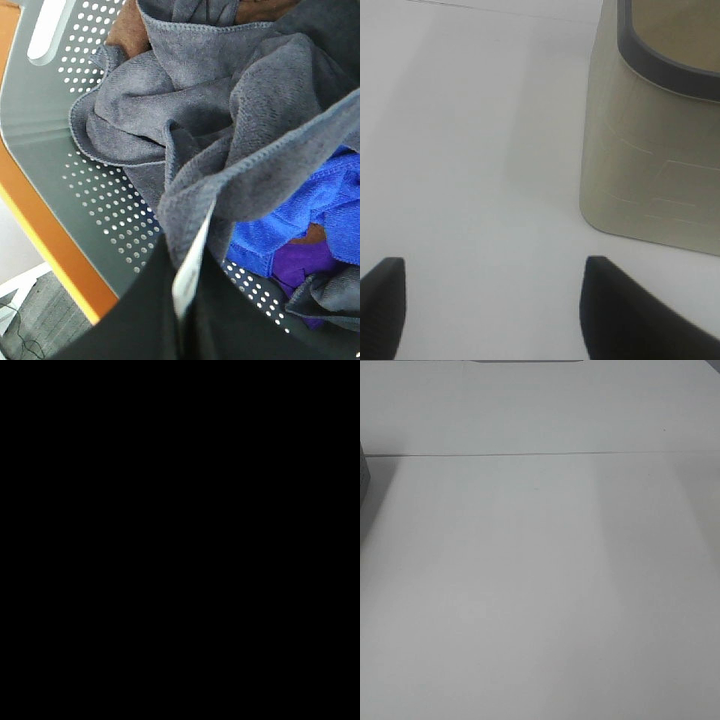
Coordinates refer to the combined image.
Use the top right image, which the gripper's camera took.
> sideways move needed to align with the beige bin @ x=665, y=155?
Right by 129 millimetres
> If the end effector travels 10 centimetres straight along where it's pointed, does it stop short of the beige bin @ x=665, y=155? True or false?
True
